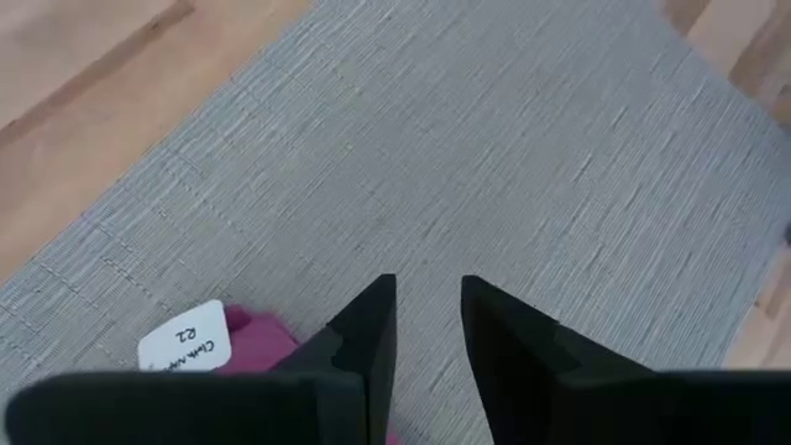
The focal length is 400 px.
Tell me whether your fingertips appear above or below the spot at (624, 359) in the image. above
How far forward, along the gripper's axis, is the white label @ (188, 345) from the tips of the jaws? about 8 cm
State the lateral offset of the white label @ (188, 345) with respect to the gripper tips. 12 cm to the left
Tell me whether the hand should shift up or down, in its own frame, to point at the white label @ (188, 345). down
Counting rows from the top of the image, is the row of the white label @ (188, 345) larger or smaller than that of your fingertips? larger
